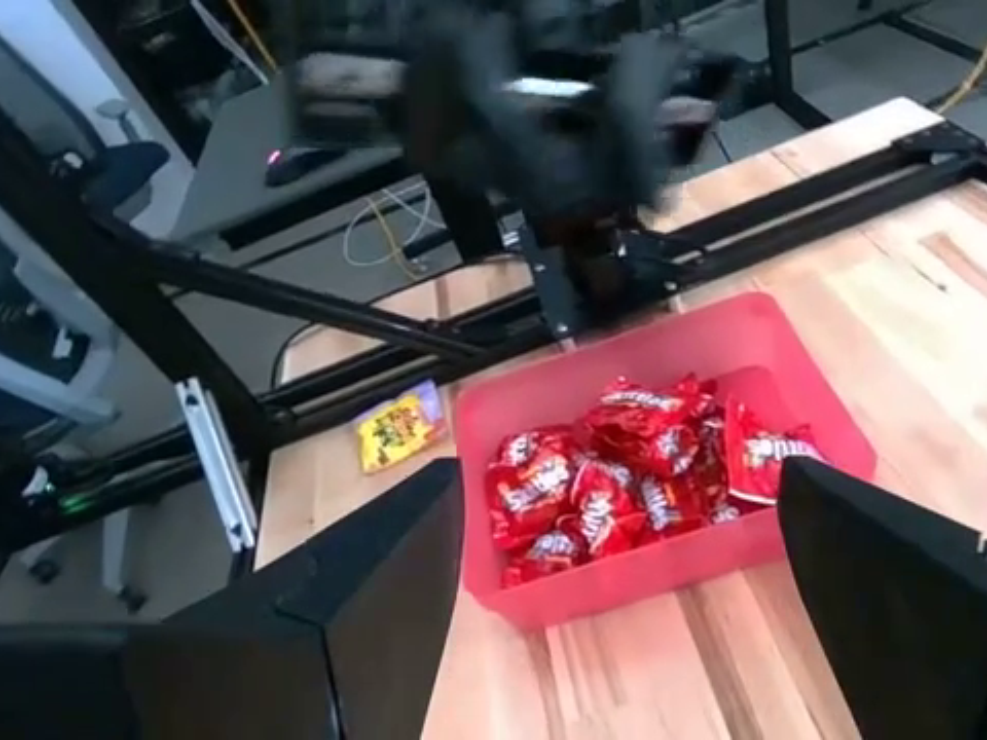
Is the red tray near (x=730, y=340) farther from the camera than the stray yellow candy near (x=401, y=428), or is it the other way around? stray yellow candy
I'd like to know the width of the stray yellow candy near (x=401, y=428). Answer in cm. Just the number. 8.1
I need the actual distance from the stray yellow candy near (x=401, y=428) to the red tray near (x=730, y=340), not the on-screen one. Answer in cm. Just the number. 29.9
